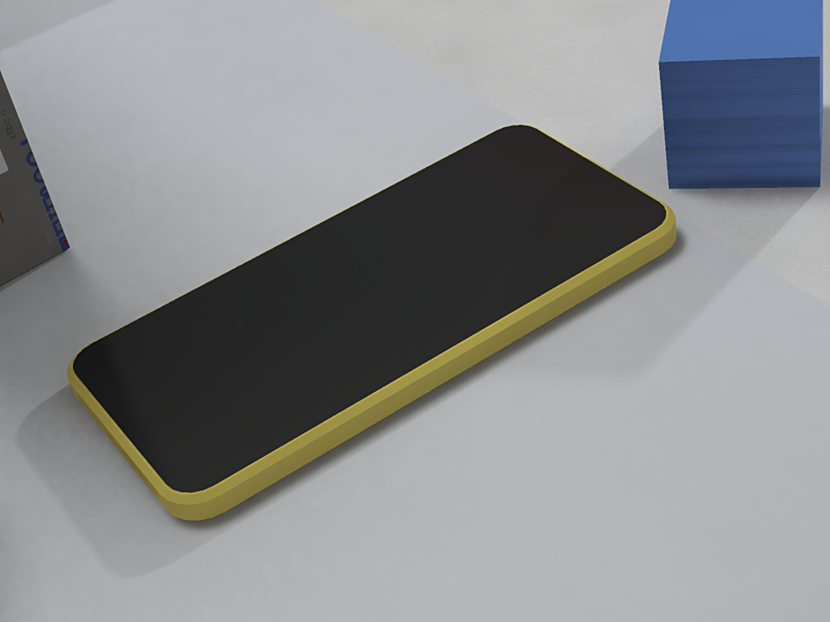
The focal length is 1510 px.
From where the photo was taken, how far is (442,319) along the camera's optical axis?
1.159 feet

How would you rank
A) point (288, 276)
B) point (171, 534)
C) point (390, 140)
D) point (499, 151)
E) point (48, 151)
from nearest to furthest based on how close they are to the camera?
1. point (171, 534)
2. point (288, 276)
3. point (499, 151)
4. point (390, 140)
5. point (48, 151)

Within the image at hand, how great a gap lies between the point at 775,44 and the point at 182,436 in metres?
0.170

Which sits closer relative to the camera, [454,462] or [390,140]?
[454,462]

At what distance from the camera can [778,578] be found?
28.8cm

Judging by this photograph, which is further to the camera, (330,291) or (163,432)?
(330,291)

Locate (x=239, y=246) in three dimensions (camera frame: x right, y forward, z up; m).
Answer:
(-0.047, 0.405, 0.017)

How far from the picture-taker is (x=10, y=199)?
0.400 m

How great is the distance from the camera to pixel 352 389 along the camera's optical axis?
0.339 metres

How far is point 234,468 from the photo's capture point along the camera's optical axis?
326 millimetres

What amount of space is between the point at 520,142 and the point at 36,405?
14.4 cm

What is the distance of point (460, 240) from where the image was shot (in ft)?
1.233

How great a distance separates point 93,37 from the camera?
51.6cm

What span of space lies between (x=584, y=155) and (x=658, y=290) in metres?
0.053

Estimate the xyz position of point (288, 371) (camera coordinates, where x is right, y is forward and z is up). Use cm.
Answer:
(-2.9, 34.8, -1.4)

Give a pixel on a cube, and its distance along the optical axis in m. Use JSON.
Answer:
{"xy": [742, 93], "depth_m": 0.369}

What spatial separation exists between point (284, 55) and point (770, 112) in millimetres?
174

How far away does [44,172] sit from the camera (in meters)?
0.452
